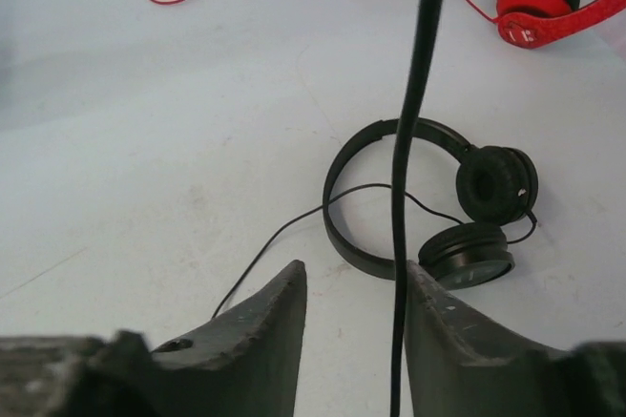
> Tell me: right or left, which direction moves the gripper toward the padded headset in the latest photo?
Right.
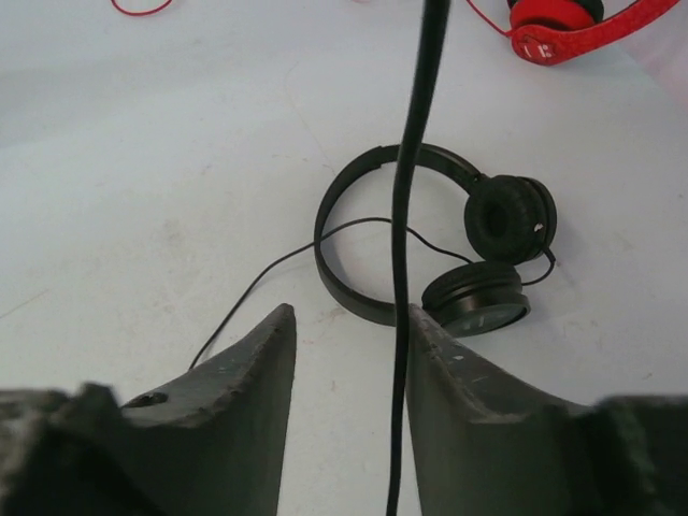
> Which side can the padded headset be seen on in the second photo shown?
Right.
